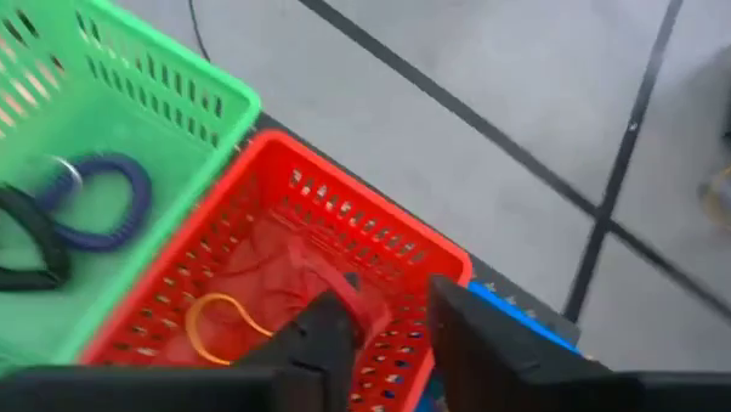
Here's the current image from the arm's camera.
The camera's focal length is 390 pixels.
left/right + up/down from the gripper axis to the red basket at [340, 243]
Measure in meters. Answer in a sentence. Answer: To line the gripper up with the red basket at [340, 243] in its own frame, it should move 0.022 meters to the left and 0.030 meters down.
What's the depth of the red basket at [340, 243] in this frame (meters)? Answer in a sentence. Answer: The range from the camera to the red basket at [340, 243] is 0.210 meters.
